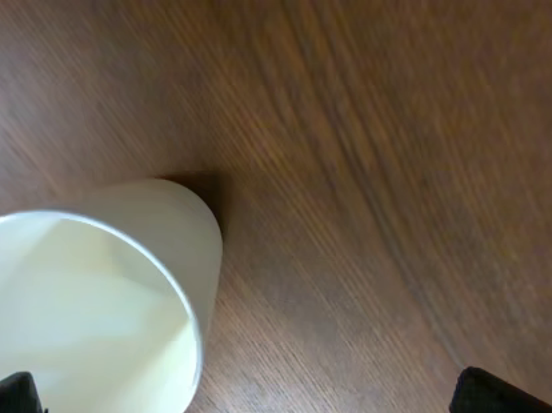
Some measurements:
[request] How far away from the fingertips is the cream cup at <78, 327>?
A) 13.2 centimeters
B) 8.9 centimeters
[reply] B
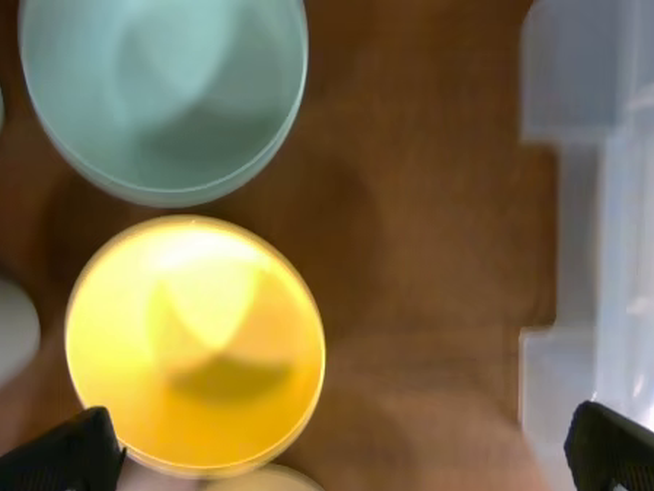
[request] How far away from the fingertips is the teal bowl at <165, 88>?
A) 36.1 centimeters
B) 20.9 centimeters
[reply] B
